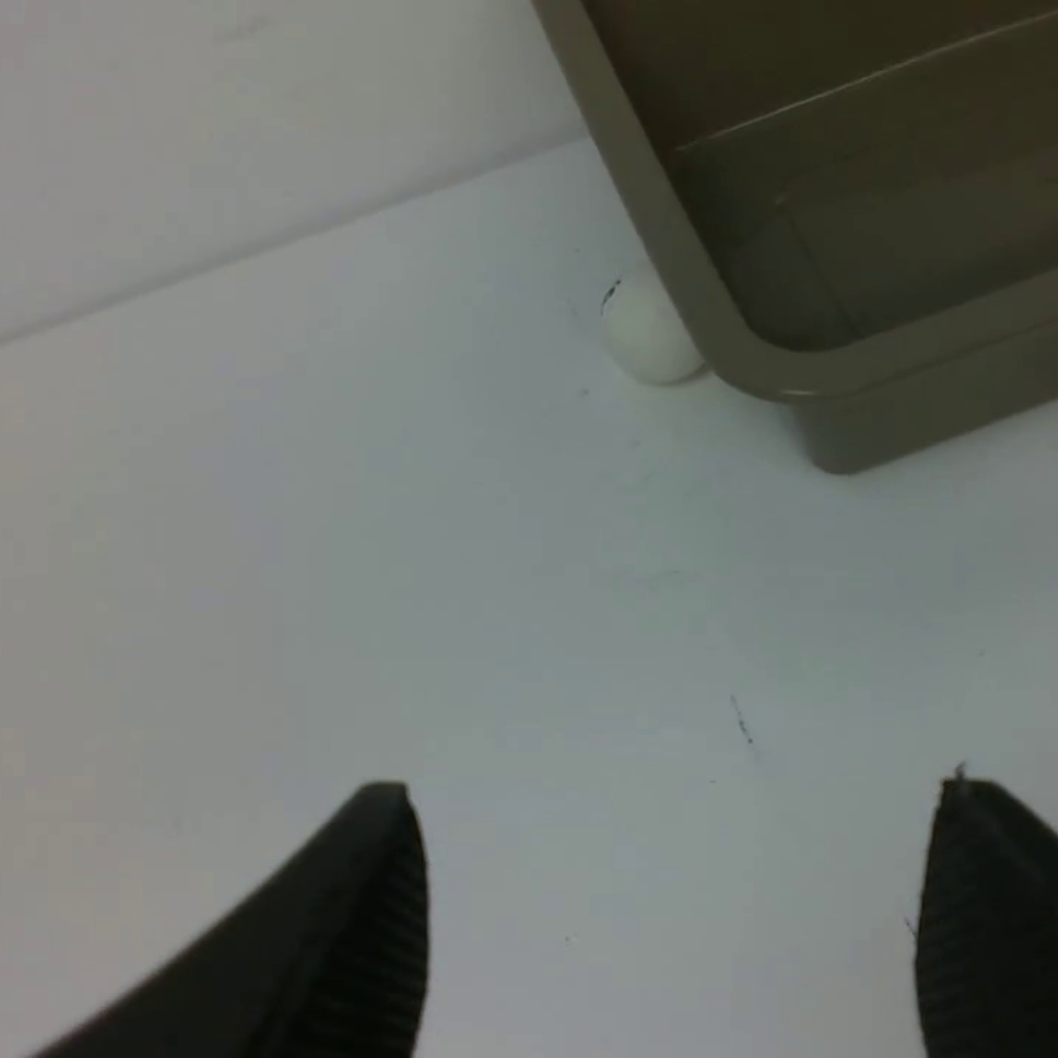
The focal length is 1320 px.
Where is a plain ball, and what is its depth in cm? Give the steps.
Position in the image: (645, 335)
Opposite edges: (618, 283), (670, 383)
Span in the image = sqrt((670 - 618)**2 + (383 - 283)**2) = 113 px
True span ~ 3.7 cm
Depth = focal length * true span / span in the image = 1320 * 3.7 / 113 = 43.2 cm
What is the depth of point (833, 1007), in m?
0.338
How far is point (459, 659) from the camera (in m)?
0.410
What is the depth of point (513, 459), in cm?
45.0
